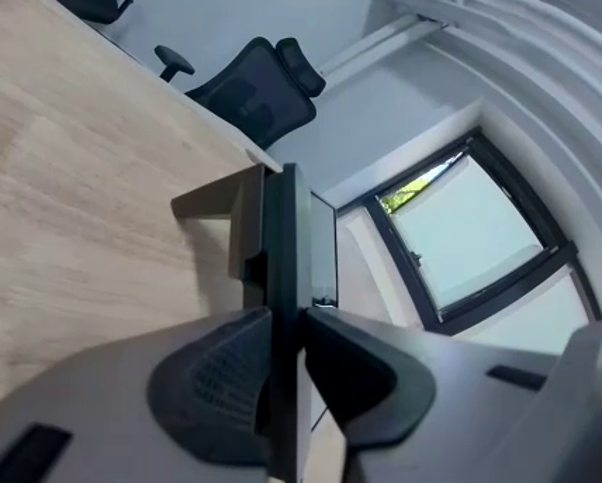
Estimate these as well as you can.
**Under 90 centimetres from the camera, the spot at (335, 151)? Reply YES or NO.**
NO.

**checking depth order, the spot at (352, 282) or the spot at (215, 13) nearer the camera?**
The spot at (352, 282).

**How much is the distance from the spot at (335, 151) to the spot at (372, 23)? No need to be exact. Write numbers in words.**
One hundred nineteen centimetres.

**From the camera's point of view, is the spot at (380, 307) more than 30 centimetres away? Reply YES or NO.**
YES.

